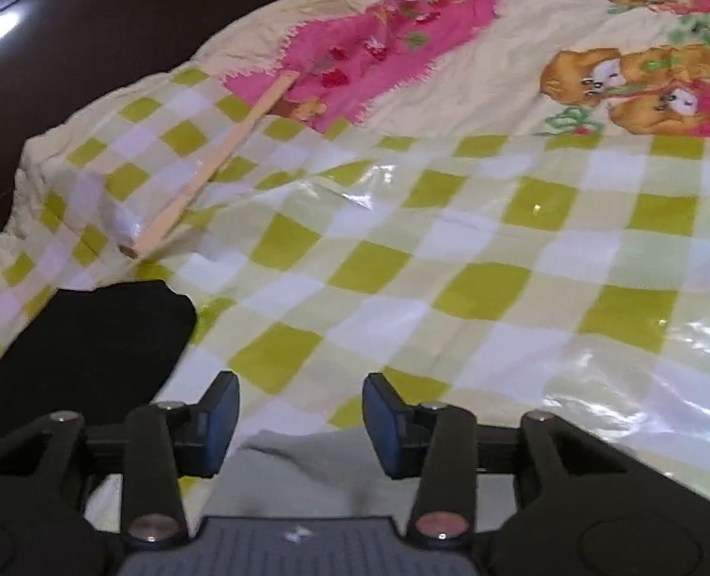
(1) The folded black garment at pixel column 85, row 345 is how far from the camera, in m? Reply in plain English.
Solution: Along the camera's viewing axis, the folded black garment at pixel column 85, row 345 is 0.394 meters out.
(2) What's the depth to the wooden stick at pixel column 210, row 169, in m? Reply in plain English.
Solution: Relative to the camera, the wooden stick at pixel column 210, row 169 sits at a depth of 0.653 meters.
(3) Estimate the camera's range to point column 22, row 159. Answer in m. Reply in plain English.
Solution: The z-distance from the camera to point column 22, row 159 is 0.658 meters.
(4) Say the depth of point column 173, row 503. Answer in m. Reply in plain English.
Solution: Looking through the camera, point column 173, row 503 is about 0.060 meters away.
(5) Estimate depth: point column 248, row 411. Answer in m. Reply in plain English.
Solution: Relative to the camera, point column 248, row 411 sits at a depth of 0.327 meters.
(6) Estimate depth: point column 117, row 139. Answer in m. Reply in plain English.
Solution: Point column 117, row 139 lies at roughly 0.649 meters from the camera.
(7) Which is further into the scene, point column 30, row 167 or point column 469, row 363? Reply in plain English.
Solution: Comparing point column 469, row 363 and point column 30, row 167, the more distant object is point column 30, row 167.
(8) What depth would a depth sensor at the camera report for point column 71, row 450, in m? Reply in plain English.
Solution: In camera coordinates, point column 71, row 450 has a depth of 0.071 meters.
